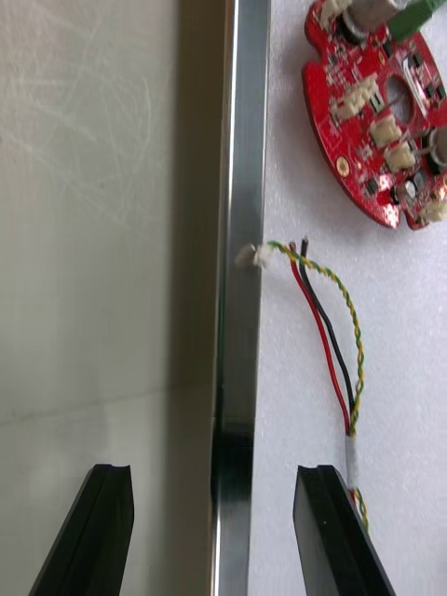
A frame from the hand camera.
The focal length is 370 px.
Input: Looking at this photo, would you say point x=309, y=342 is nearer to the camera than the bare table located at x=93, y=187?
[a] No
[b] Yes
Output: a
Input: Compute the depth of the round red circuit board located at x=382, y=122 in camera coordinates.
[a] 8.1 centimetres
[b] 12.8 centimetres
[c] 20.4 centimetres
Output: b
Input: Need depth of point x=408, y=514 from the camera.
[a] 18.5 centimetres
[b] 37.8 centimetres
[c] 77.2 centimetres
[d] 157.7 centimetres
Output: a
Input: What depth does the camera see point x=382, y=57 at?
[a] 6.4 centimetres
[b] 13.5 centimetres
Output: b
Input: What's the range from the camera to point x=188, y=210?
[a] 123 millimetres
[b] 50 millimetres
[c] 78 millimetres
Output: a
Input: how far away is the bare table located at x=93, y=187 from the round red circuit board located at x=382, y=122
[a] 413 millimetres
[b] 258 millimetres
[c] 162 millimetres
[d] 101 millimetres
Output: d
